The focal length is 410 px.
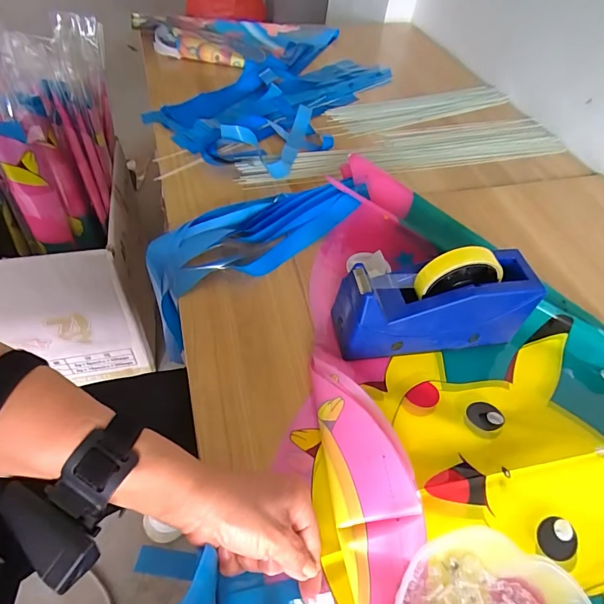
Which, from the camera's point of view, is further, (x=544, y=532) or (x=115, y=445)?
(x=544, y=532)

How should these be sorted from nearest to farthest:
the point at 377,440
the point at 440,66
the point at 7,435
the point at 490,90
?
the point at 7,435, the point at 377,440, the point at 490,90, the point at 440,66

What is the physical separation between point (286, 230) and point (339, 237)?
0.242 feet

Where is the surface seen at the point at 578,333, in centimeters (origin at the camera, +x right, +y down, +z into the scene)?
(33.4, 3.8, 49.3)

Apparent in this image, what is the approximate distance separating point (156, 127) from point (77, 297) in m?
0.348

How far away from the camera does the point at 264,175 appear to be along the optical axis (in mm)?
658

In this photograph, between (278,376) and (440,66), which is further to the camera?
(440,66)

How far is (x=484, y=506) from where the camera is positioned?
0.352 m

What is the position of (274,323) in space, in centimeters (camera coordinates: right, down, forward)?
(-3.2, 2.5, 47.1)

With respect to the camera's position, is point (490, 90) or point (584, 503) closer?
point (584, 503)

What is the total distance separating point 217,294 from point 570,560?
42.2 centimetres

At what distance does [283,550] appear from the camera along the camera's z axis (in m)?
0.273

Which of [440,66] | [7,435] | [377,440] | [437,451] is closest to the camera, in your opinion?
[7,435]

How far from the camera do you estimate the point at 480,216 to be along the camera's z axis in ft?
2.300

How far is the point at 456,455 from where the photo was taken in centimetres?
38.0

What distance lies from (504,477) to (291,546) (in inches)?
8.10

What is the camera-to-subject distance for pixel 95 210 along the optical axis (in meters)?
0.758

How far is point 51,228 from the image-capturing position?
716mm

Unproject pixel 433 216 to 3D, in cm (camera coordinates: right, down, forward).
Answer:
(18.6, -12.2, 57.9)

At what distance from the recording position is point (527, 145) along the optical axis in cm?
80.4

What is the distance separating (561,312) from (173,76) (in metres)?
1.021

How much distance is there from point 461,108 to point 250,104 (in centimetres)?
45.3

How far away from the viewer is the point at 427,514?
0.349 metres
